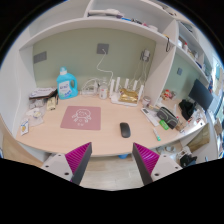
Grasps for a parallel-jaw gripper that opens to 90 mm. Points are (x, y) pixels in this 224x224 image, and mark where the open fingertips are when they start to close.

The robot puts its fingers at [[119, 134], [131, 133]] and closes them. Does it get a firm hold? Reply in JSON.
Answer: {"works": true}

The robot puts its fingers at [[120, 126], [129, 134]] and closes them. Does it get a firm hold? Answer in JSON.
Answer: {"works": false, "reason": "too_narrow"}

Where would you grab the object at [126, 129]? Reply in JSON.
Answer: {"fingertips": [[118, 133], [131, 131]]}

